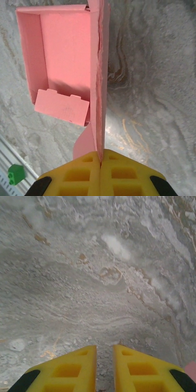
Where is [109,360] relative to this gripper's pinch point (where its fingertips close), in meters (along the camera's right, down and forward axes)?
(0.008, 0.030, 0.064)

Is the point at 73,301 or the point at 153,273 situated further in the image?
the point at 153,273

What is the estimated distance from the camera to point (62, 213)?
0.123 meters

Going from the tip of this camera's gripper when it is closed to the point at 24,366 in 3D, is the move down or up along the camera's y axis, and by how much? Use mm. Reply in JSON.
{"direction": "down", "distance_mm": 22}

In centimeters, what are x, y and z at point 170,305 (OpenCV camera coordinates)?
(8.1, 1.3, 17.6)

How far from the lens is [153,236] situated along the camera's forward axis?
0.511 ft

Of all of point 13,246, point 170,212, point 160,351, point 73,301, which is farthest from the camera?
point 160,351

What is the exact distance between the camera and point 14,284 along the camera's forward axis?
11.8 cm

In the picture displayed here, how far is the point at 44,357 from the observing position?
13.3cm

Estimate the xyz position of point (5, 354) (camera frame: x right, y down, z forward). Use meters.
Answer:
(-0.070, 0.046, 0.122)

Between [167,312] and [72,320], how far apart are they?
10.7 cm

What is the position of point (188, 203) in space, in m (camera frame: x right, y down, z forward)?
(0.097, -0.097, 0.167)

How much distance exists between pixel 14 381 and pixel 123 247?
5.67 inches

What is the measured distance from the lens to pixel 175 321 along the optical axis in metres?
0.182

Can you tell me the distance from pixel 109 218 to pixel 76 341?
4.36 inches

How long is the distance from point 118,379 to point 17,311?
0.093 m

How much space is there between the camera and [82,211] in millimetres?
128

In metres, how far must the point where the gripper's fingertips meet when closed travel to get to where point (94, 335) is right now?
0.055

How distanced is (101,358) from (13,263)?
0.111 metres

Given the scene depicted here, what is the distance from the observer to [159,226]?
0.515 ft

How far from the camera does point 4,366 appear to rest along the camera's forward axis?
122mm

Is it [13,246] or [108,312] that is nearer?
[13,246]

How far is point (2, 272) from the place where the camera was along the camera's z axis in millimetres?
114

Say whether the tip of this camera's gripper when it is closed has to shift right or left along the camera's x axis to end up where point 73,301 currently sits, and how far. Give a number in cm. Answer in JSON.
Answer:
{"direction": "left", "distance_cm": 2.4}

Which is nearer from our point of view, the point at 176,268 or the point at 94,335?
the point at 94,335

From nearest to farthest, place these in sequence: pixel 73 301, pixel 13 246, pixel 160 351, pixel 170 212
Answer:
pixel 13 246 < pixel 73 301 < pixel 170 212 < pixel 160 351

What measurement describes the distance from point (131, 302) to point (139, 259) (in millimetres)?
42
